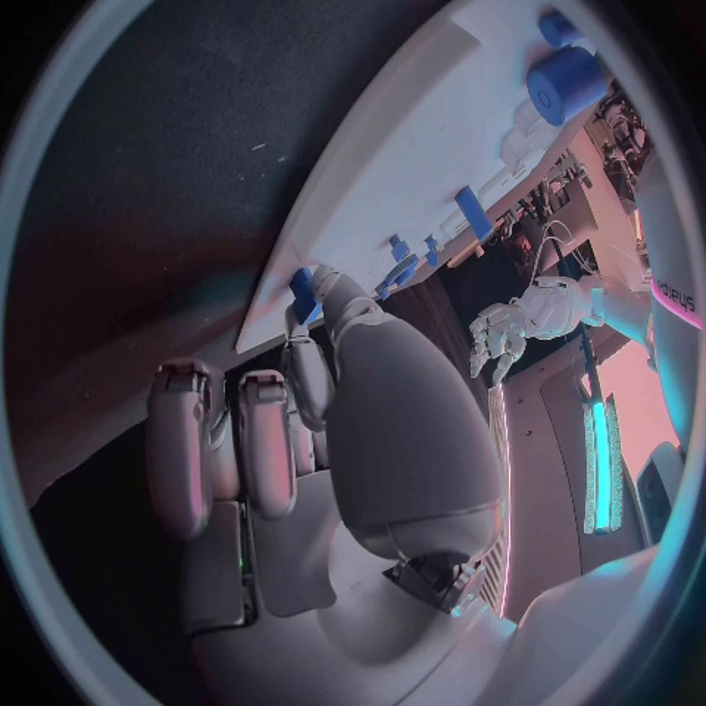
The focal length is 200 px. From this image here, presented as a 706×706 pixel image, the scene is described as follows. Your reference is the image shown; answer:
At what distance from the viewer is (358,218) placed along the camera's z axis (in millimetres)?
92

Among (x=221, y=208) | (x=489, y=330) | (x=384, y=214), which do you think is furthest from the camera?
(x=489, y=330)

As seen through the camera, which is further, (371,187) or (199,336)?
(199,336)

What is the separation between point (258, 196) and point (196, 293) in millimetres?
52

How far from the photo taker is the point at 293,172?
67 millimetres

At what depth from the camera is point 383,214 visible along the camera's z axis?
102 mm

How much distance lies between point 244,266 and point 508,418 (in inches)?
114.82

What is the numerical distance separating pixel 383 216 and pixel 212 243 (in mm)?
91

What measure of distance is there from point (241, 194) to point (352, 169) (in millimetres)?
42

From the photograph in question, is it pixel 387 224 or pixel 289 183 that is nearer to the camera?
pixel 289 183

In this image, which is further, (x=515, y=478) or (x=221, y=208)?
(x=515, y=478)

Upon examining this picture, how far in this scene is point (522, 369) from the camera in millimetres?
2285

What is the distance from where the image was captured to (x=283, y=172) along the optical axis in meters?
0.064

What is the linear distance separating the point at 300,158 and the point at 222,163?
31 mm

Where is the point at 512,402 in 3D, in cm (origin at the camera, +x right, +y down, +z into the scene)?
(223.2, 53.0, 211.2)

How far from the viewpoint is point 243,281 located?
0.346 feet

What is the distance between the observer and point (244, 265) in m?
0.095

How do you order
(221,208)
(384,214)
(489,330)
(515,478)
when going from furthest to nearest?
(515,478)
(489,330)
(384,214)
(221,208)

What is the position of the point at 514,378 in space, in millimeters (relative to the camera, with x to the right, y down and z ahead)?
(2524, 309, 2382)

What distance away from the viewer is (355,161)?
0.202ft

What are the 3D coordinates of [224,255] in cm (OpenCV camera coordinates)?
(-5.7, -3.7, 7.8)

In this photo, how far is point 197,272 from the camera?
7.4 cm

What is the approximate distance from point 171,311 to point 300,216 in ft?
0.250
